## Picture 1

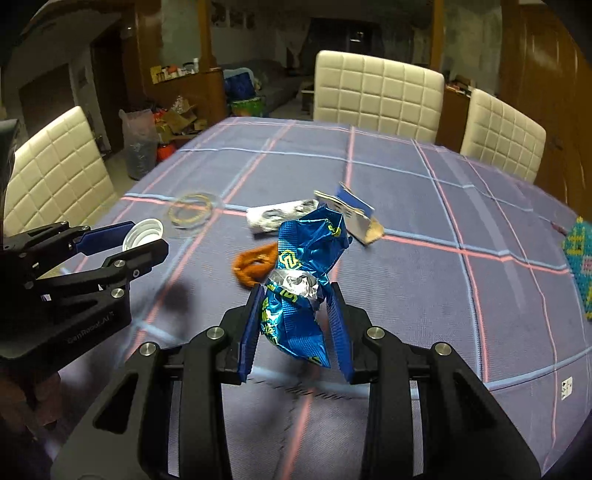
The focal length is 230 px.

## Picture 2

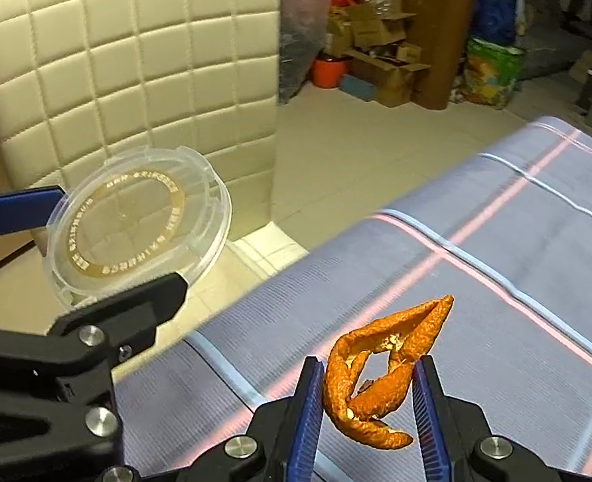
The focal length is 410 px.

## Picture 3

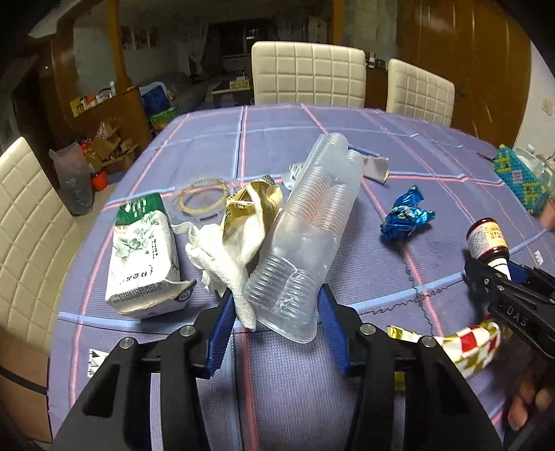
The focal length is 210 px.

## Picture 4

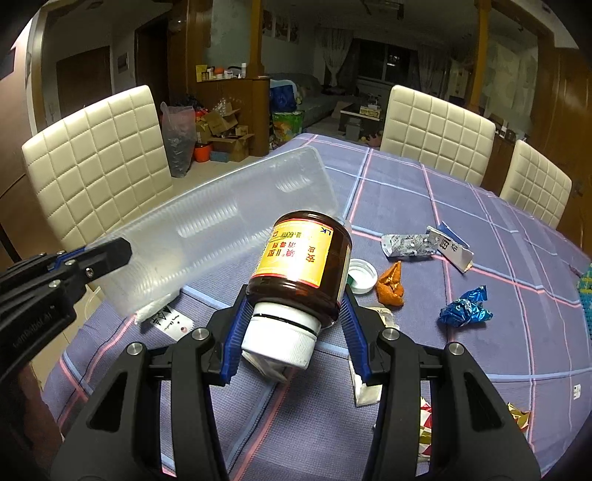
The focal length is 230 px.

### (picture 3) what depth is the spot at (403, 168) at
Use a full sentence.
In camera coordinates, the spot at (403, 168) has a depth of 277 millimeters.

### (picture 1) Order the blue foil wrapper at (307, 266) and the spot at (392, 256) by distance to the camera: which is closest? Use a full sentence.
Out of the blue foil wrapper at (307, 266) and the spot at (392, 256), closest to the camera is the blue foil wrapper at (307, 266).

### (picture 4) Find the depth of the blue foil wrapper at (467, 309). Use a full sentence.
The distance between the lens and the blue foil wrapper at (467, 309) is 175 millimeters.

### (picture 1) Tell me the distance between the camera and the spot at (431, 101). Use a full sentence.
The spot at (431, 101) is at a depth of 503 millimeters.

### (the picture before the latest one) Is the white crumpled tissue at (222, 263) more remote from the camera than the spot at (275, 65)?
No.

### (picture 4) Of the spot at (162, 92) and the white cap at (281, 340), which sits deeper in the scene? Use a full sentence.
When the spot at (162, 92) and the white cap at (281, 340) are compared by camera distance, the farther is the spot at (162, 92).

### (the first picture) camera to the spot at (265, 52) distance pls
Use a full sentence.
The spot at (265, 52) has a depth from the camera of 3962 millimeters.

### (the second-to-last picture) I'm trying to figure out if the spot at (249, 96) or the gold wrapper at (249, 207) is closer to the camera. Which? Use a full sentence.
Of the spot at (249, 96) and the gold wrapper at (249, 207), the camera is closer to the gold wrapper at (249, 207).

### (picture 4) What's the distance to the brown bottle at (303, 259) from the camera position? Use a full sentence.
The brown bottle at (303, 259) has a depth from the camera of 92 millimeters.

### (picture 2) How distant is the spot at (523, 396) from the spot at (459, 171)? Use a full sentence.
Measured in 3D, the distance from the spot at (459, 171) to the spot at (523, 396) is 231 millimeters.

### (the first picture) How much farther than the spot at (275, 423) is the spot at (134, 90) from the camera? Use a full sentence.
Along the optical axis, the spot at (134, 90) is offset behind the spot at (275, 423) by 1606 millimeters.

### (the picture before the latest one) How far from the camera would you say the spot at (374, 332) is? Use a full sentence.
The camera depth at the spot at (374, 332) is 70 millimeters.

